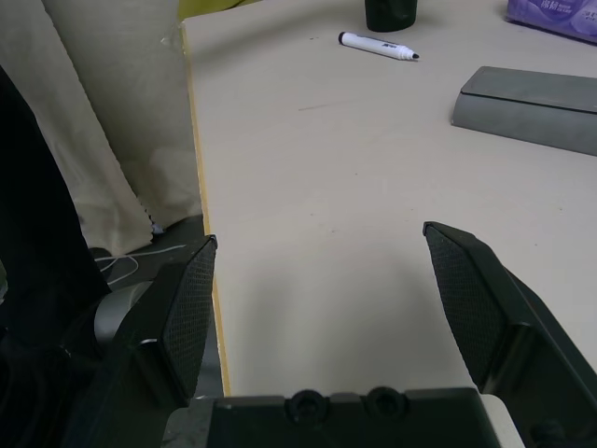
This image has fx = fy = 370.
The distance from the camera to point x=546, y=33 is 38.8cm.
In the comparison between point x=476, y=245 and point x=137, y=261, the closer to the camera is point x=476, y=245.
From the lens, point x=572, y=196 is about 22.0cm away.
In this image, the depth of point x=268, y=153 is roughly 31.5cm.
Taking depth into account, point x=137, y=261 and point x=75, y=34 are 71.8cm apart.
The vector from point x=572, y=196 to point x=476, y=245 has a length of 16.6cm.
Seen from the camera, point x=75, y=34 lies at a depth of 89.8cm.
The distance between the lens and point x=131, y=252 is 131.9cm.
